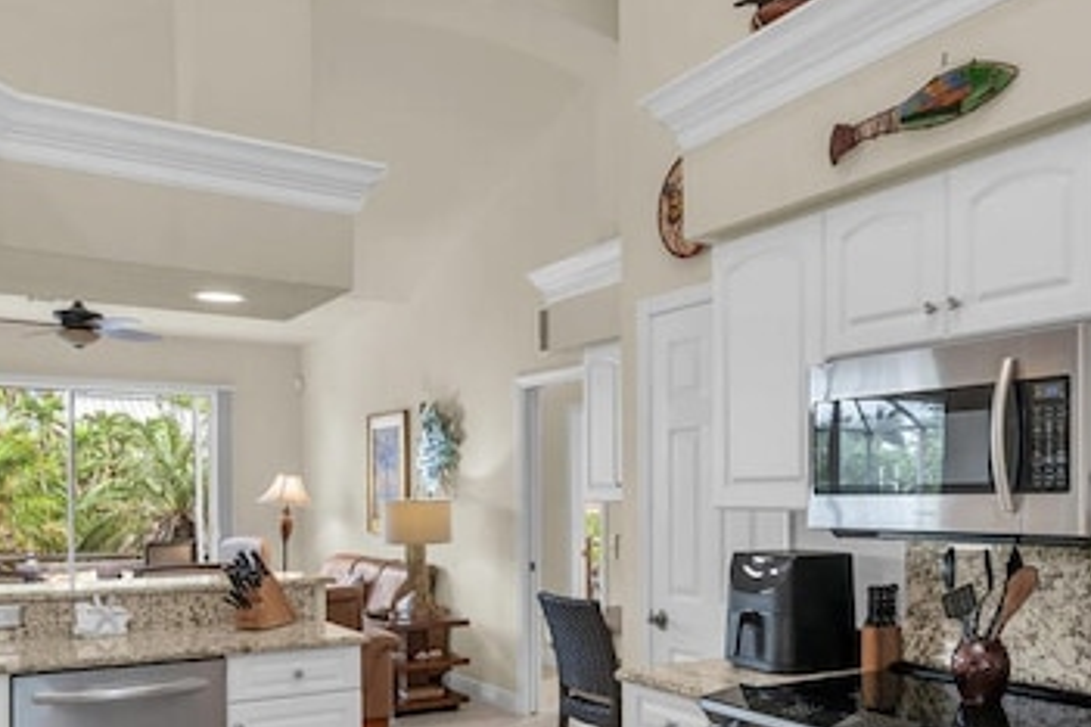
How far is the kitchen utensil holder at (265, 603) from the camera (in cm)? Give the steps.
Endpoints: (234, 615), (296, 615)
True span ≈ 23.5 cm
Span in pixels = 296 − 234 = 62 px
Focal length ≈ 1040 px
Distance = focal length × true span / span in pixels = 1040 × 23.5 / 62 = 394.2 cm
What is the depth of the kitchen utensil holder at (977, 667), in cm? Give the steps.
Endpoints: (980, 638), (980, 705)
True span ≈ 14.9 cm
Span in pixels = 705 − 638 = 67 px
Distance = focal length × true span / span in pixels = 1040 × 14.9 / 67 = 231.3 cm
